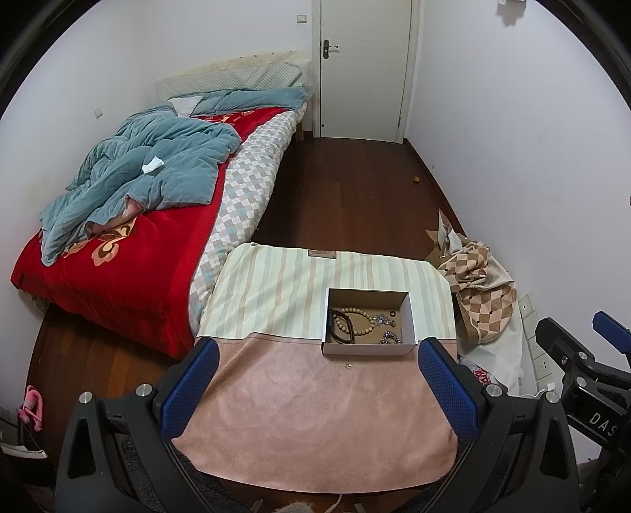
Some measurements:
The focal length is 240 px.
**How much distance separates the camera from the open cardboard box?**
42.6 centimeters

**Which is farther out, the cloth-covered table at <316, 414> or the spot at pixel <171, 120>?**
the spot at pixel <171, 120>

